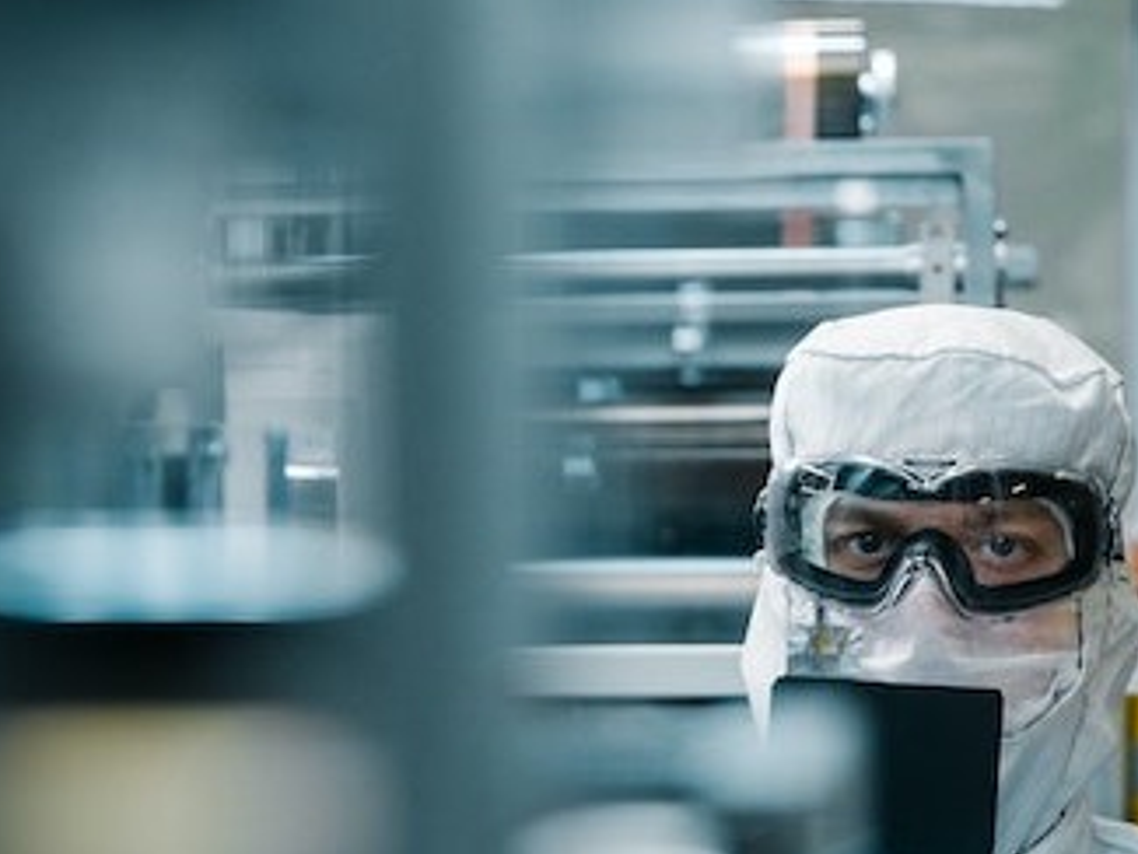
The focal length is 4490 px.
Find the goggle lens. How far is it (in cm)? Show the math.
Pixel: (940, 526)
Endpoints: (768, 523), (1108, 540)
Size in pixels = sqrt((1108 - 768)^2 + (540 - 523)^2) = 340 px
True size ≈ 18.6 cm
Depth = focal length * true size / size in pixels = 4490 * 18.6 / 340 = 245.6 cm
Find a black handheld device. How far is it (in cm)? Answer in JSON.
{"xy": [922, 771], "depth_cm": 231.4}
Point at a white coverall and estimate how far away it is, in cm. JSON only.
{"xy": [1038, 852], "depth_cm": 248.8}
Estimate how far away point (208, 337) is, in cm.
129.2
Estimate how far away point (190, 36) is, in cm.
127.1
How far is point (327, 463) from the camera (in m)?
1.286
